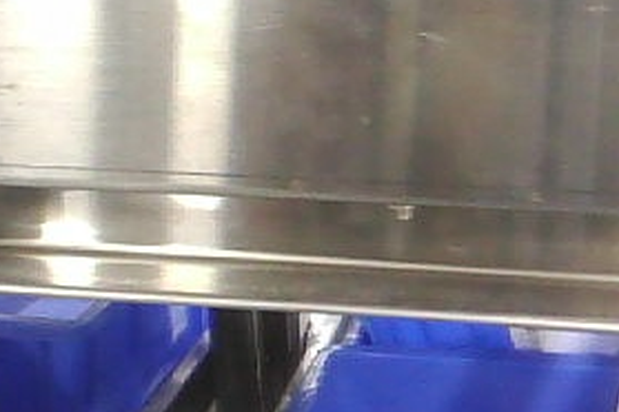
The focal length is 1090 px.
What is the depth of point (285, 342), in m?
1.289
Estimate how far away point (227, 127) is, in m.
0.268
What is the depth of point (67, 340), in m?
0.942
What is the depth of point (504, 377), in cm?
87.3
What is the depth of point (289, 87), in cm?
26.3
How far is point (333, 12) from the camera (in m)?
0.257
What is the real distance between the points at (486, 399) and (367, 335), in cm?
12.4
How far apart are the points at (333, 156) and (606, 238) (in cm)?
7.9
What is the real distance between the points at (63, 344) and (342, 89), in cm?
75.6
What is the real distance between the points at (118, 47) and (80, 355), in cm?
74.2
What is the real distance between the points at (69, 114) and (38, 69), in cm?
1.3
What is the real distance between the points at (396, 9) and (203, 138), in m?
0.058
